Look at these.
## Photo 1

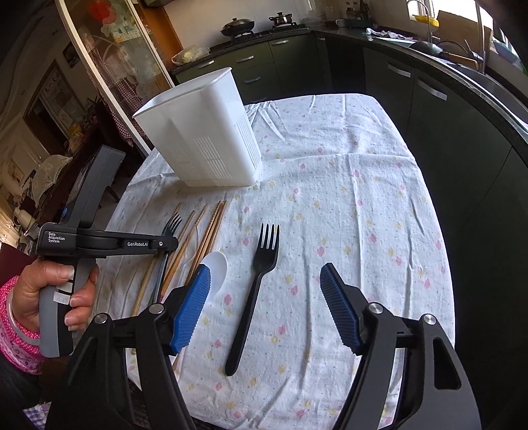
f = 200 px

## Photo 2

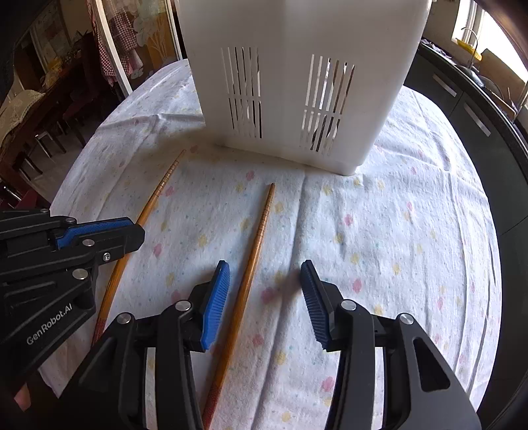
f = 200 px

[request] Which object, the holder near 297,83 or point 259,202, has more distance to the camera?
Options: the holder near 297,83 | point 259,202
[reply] point 259,202
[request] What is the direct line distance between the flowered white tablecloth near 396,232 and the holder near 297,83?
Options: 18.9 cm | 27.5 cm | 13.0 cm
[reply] 13.0 cm
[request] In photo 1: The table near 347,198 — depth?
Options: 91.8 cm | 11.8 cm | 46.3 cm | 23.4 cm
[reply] 23.4 cm
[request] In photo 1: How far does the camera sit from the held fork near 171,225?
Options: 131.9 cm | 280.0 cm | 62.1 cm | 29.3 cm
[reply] 29.3 cm
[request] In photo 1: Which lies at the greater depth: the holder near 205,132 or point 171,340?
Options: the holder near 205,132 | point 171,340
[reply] the holder near 205,132
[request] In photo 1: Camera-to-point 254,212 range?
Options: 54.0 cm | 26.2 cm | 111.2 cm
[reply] 26.2 cm
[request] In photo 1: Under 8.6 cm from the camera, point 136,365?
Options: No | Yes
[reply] No
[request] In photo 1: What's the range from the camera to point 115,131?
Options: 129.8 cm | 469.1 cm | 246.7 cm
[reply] 129.8 cm
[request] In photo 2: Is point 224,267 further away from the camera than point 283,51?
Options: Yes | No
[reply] Yes
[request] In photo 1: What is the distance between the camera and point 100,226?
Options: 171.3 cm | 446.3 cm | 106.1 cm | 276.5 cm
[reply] 171.3 cm
